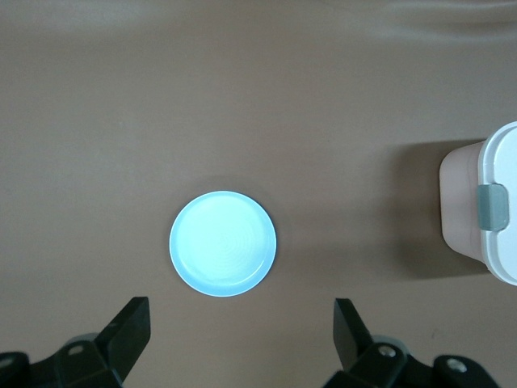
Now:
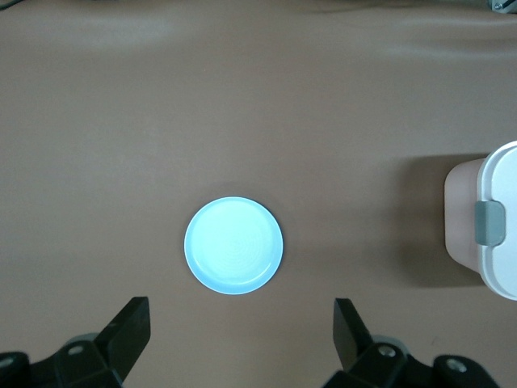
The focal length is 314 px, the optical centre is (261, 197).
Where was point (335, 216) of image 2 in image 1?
[329, 208]
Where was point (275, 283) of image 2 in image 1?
[268, 282]
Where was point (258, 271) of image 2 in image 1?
[250, 270]
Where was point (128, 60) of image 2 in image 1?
[100, 45]
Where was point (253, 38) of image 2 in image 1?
[237, 22]
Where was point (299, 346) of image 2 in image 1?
[296, 348]
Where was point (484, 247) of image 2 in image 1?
[488, 233]
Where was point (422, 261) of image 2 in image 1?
[419, 252]
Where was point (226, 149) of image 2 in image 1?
[211, 141]
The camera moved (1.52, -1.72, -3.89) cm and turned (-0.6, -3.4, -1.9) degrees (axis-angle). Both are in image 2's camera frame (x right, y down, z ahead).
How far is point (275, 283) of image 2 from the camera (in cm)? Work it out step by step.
Match in image 1: (268, 282)
Lens distortion: small
With the camera's turn undone = (268, 282) rotated by (0.6, 3.4, 1.9) degrees = (284, 279)
Disparity in x = 284 − 275 = 9 px, too small to triangulate
Depth ≈ 61.0 cm
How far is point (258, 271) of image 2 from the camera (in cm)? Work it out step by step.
Match in image 1: (250, 270)
Lens distortion: small
With the camera's turn undone = (250, 270) rotated by (0.6, 3.4, 1.9) degrees = (266, 266)
Disparity in x = 266 − 258 = 8 px, too small to triangulate
Depth ≈ 60.3 cm
